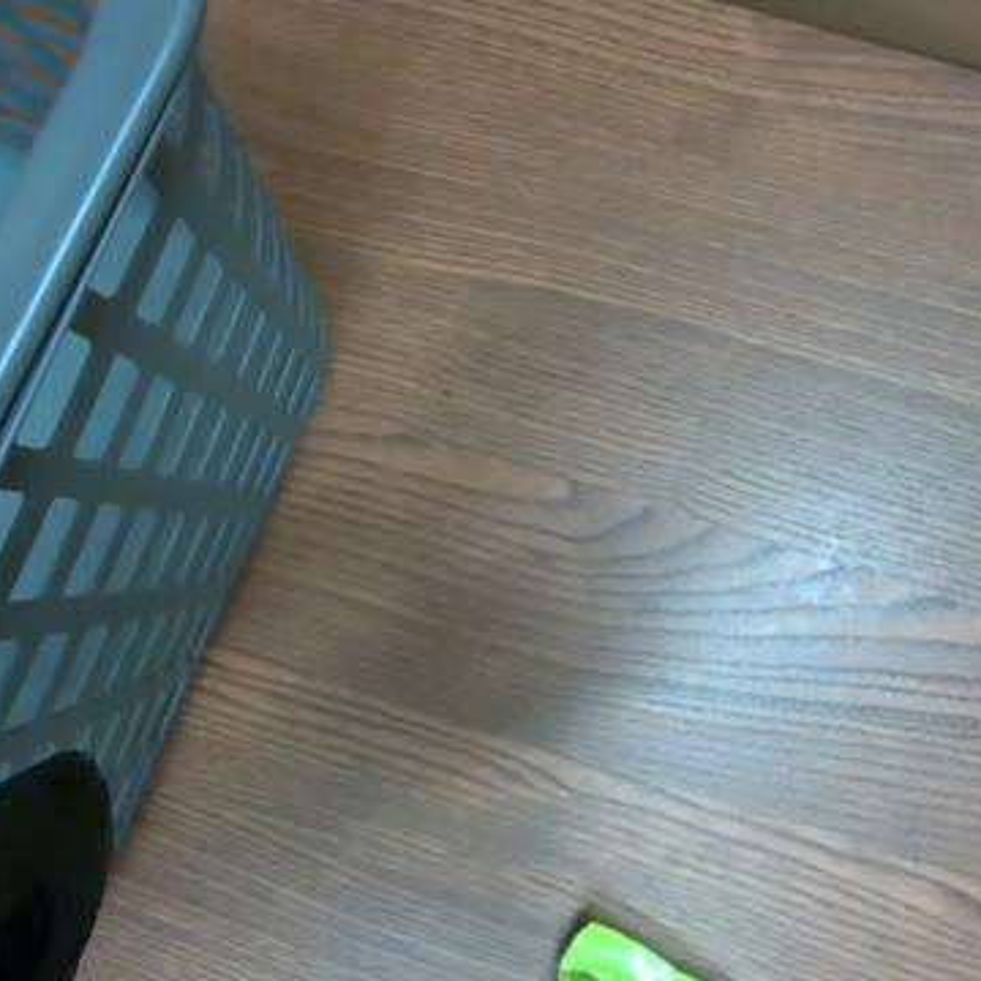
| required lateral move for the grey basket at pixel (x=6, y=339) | left |
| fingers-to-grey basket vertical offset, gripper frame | up: 3.0 centimetres |
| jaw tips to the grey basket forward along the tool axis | 7.6 centimetres |
